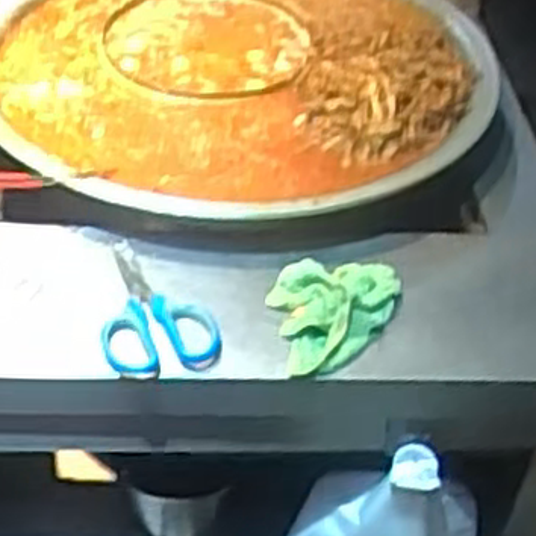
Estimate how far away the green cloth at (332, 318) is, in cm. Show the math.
Edge pixels: (264, 301), (398, 301)
True size ~ 11.8 cm
Size in pixels = 398 - 264 = 134 px
Focal length ~ 1070 px
Depth = focal length * true size / size in pixels = 1070 * 11.8 / 134 = 94.2 cm
